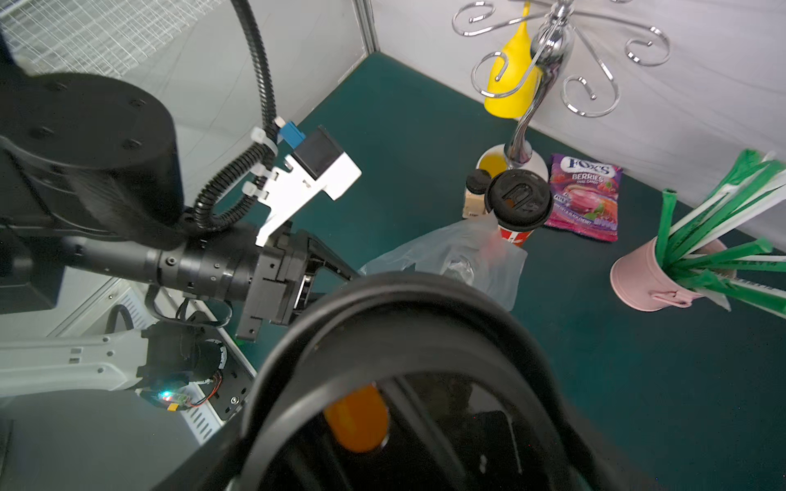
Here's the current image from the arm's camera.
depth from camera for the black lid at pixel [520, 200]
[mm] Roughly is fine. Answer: 370 mm.
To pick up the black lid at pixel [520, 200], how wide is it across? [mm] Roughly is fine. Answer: 85 mm.
